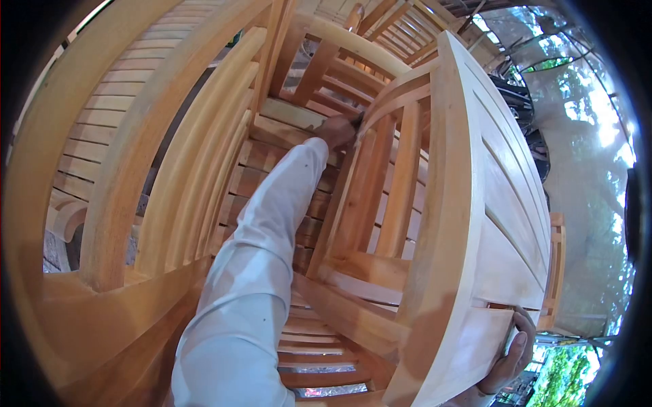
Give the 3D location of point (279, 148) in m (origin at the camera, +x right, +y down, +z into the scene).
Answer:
(-0.118, -0.184, 0.554)

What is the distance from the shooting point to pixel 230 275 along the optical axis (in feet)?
0.703

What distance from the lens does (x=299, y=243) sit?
1.835 ft

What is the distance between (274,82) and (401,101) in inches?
14.16

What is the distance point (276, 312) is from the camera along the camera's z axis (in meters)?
0.208

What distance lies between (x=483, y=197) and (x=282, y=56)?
525 mm

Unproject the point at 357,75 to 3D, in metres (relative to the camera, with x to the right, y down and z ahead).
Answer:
(0.095, -0.370, 0.462)

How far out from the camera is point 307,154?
36.2 centimetres

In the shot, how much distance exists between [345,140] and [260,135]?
0.236 meters

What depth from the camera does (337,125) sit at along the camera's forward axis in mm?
456

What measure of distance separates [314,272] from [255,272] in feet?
0.709

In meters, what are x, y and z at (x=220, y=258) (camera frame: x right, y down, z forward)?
(-0.130, 0.057, 0.241)

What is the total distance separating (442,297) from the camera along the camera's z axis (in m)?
0.124

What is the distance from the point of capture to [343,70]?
1.492 ft

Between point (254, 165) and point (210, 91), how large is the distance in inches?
14.76

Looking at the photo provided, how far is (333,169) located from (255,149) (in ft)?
0.764

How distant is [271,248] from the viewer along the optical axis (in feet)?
0.795

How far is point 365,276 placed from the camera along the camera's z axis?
25.1 centimetres
